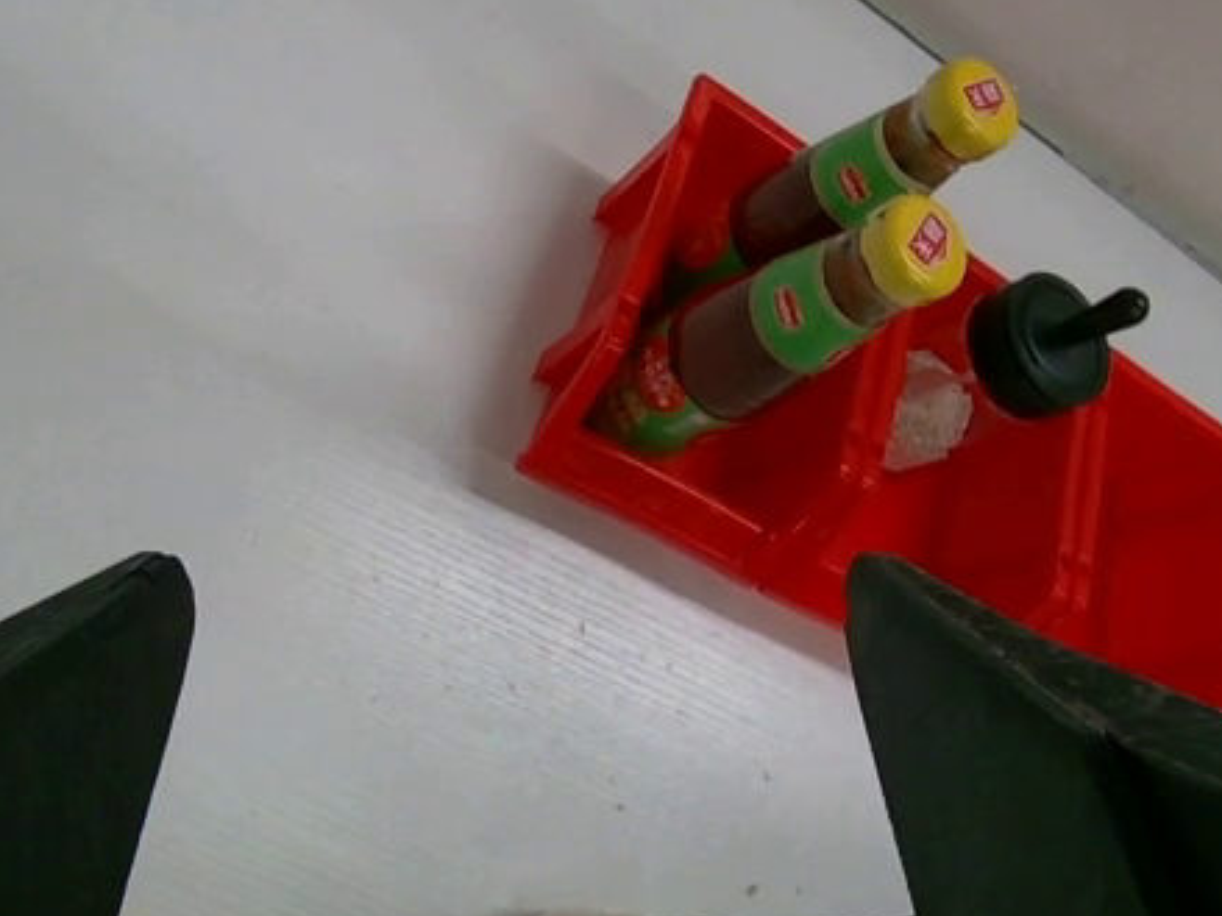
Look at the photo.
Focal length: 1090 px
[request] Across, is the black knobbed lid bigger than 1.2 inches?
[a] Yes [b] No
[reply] [a] Yes
